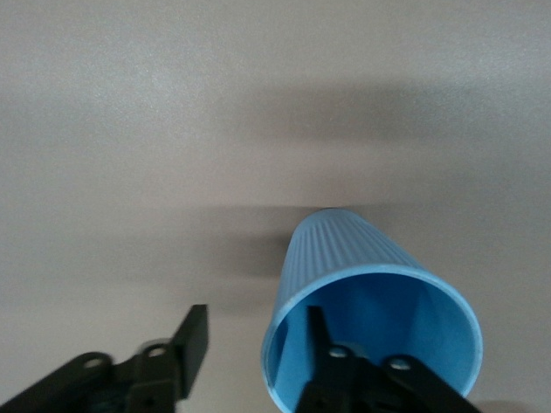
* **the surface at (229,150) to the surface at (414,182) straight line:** 4.6 inches.
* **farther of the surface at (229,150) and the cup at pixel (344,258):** The surface at (229,150).
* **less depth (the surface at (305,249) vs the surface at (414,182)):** The surface at (305,249).
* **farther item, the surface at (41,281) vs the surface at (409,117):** The surface at (41,281).
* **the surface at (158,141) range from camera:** 8.0 inches.
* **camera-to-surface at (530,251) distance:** 8.8 inches.
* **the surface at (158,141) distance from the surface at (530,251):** 9.9 inches.
